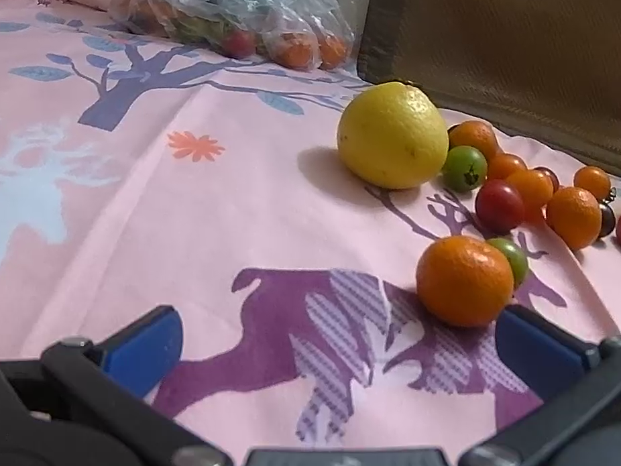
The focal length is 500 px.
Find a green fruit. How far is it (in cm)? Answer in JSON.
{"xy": [465, 164], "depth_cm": 29.8}
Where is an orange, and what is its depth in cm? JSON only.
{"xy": [465, 279], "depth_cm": 18.1}
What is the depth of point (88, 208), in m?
0.19
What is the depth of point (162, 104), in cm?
29.0
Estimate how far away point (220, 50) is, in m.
0.43
